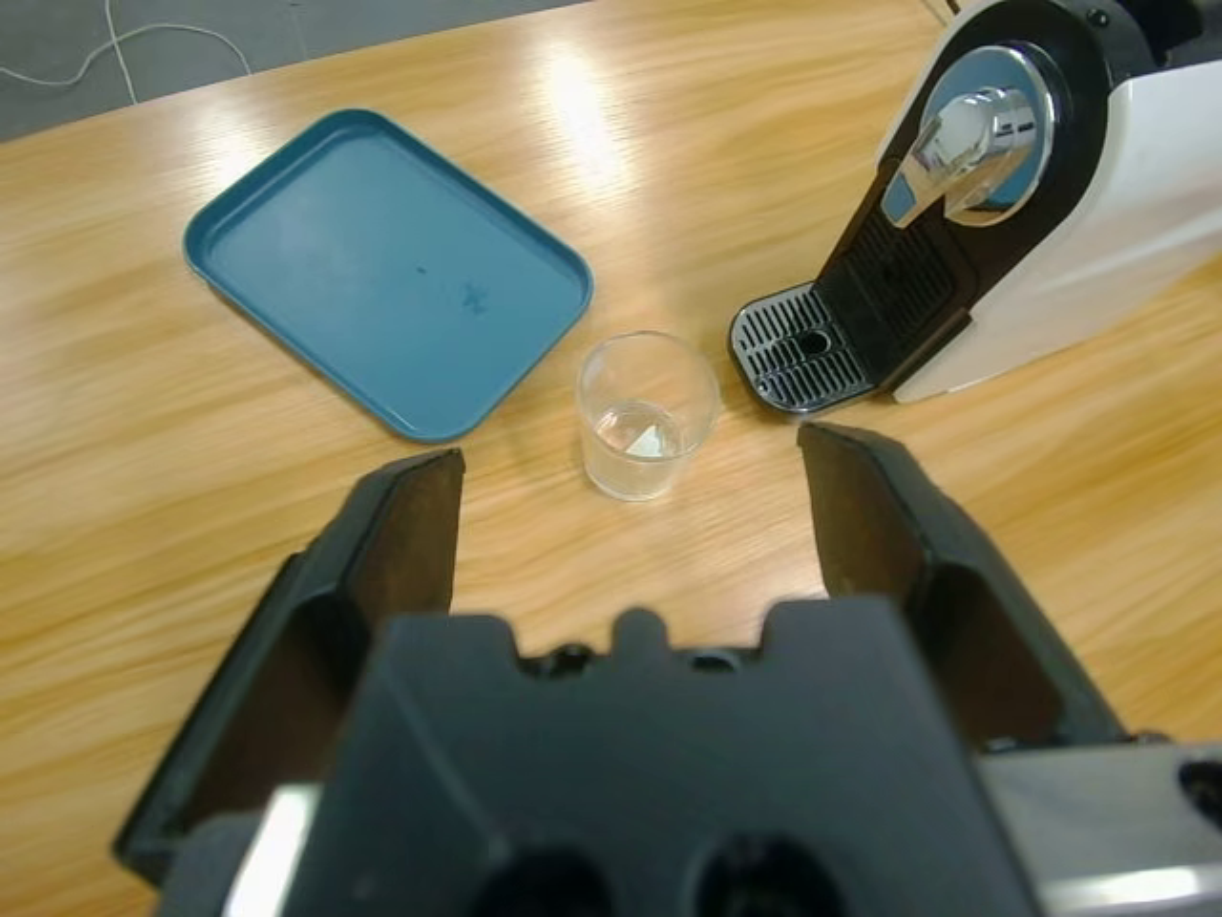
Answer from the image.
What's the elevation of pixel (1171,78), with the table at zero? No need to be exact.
21 cm
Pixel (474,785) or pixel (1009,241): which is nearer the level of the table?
Pixel (1009,241)
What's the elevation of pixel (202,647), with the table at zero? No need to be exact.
0 cm
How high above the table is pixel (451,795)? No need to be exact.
28 cm
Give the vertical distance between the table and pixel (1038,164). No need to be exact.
18 cm
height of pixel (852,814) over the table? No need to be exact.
29 cm
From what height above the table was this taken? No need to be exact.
33 cm
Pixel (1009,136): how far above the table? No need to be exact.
18 cm
